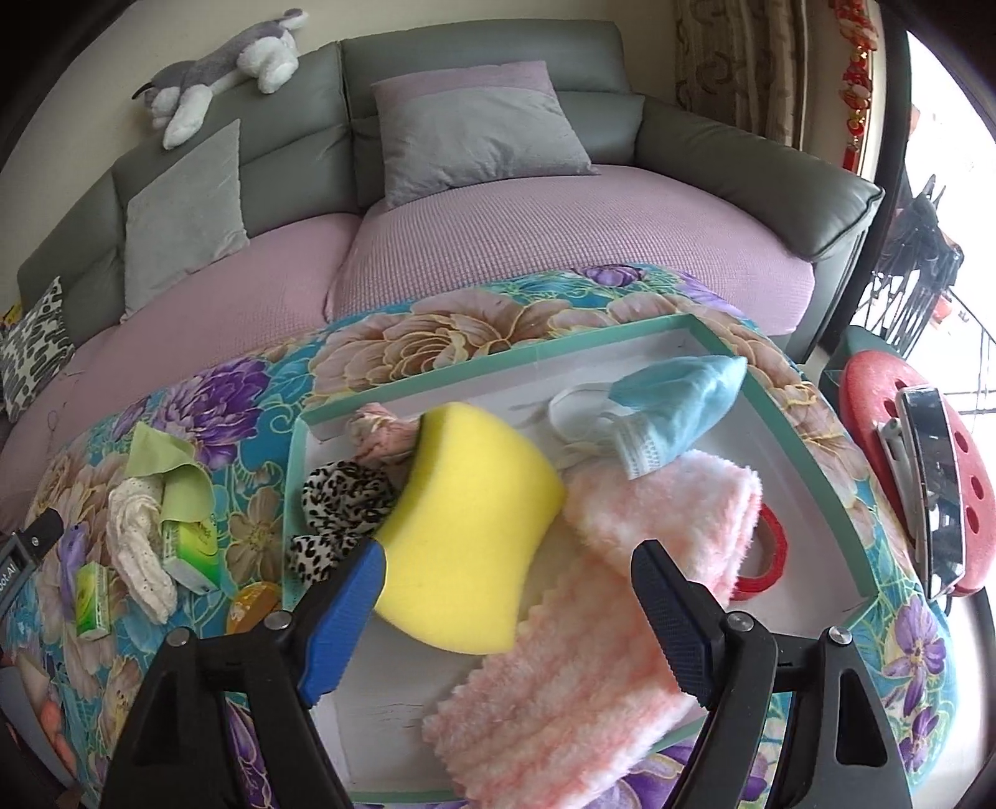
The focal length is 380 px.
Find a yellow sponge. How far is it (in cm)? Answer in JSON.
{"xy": [472, 528], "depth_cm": 15.0}
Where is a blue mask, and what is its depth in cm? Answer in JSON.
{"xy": [678, 411], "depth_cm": 13.9}
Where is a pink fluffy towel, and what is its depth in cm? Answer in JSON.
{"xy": [609, 628], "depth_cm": 15.3}
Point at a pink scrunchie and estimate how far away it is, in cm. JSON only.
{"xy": [378, 430], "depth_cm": 18.0}
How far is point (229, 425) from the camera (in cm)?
27.7
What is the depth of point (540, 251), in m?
0.420
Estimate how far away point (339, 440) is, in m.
0.249
